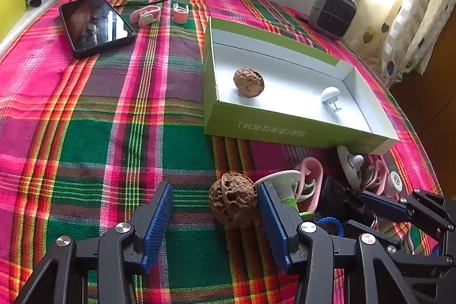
> Hey, how wide's the wrinkled walnut? No need to be exact.
3 centimeters
> Tell me the distance from the camera to the wrinkled walnut. No need to be exact.
12 centimeters
> What's the z-distance of the counter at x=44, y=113 from the camera? No need to be exact.
13 centimeters
> Next, the distance between the counter and the wrinkled walnut at x=232, y=198. No need to be exact.
16 centimeters
